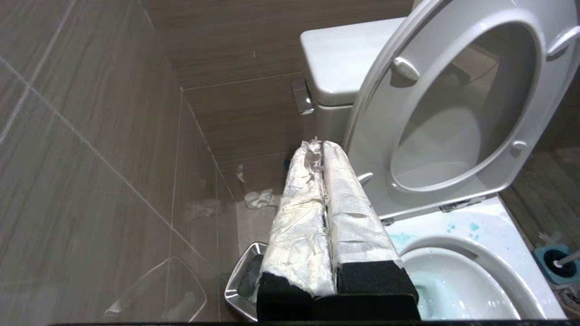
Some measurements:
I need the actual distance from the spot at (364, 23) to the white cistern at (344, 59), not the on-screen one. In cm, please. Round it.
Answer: 13 cm
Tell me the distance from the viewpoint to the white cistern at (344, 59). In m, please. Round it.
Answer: 0.49 m
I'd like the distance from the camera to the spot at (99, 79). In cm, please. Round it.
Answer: 35 cm
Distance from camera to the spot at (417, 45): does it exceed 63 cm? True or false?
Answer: false
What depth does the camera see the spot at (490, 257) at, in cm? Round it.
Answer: 62 cm
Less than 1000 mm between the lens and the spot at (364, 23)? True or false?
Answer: true
